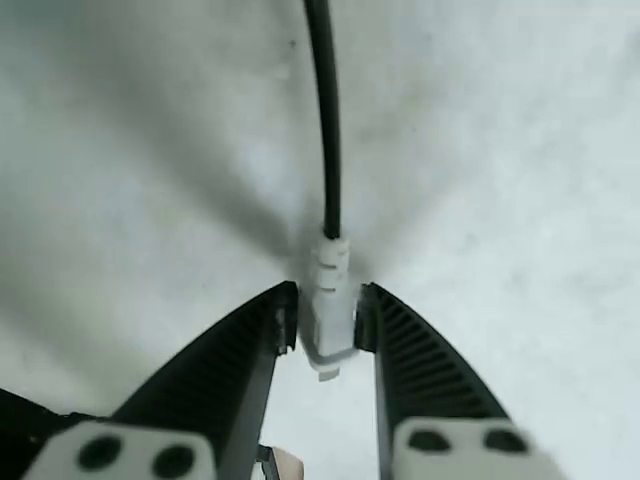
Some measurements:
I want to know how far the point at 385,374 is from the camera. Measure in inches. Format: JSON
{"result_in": 3.7}
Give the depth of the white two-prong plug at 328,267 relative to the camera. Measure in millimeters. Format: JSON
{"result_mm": 114}
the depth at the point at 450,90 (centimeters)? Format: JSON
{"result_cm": 8.9}
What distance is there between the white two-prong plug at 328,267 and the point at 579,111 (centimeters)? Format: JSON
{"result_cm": 6.4}
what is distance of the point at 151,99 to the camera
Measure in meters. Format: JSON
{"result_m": 0.101}
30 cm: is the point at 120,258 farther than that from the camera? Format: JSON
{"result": false}
